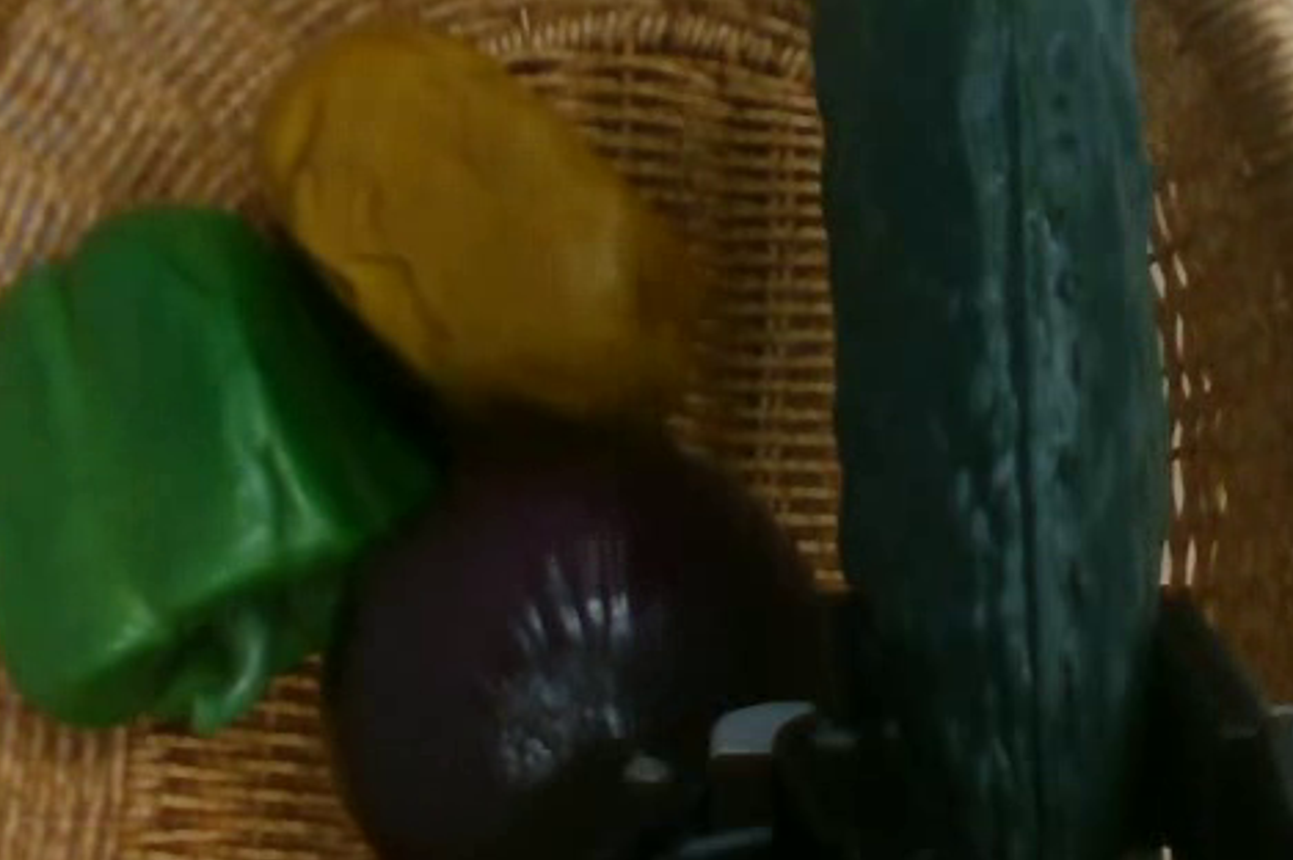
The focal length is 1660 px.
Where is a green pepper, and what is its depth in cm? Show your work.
Position in the image: (191, 442)
Edges: (6, 292), (308, 651)
Apparent span = sqrt((308 - 6)^2 + (651 - 292)^2) = 469 px
Actual span: about 8.0 cm
Depth = focal length * actual span / apparent span = 1660 * 8.0 / 469 = 28.3 cm
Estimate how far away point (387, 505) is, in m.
0.272
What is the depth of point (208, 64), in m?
0.331
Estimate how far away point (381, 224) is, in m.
0.278
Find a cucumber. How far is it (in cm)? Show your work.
Position in the image: (988, 166)
Edges: (838, 340), (1155, 323)
Apparent span = sqrt((1155 - 838)^2 + (340 - 323)^2) = 317 px
Actual span: about 3.0 cm
Depth = focal length * actual span / apparent span = 1660 * 3.0 / 317 = 15.7 cm
